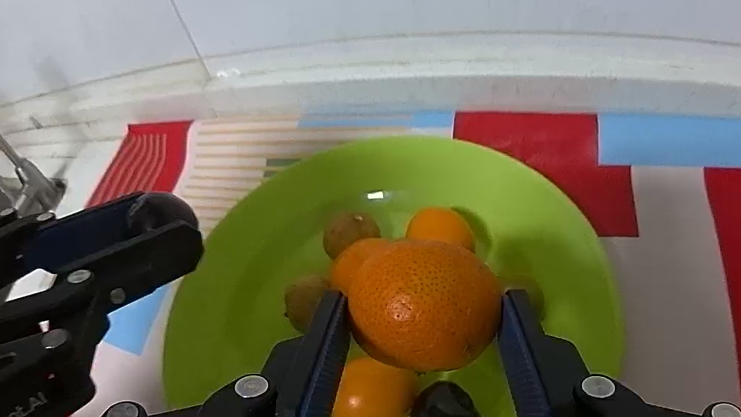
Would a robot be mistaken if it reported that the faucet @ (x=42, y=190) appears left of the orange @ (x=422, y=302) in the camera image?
no

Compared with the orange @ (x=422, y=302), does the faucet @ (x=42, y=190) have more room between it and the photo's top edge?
no

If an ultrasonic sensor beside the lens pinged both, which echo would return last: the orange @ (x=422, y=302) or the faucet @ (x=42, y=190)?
the faucet

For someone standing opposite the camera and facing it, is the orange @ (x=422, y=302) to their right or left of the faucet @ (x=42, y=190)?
left

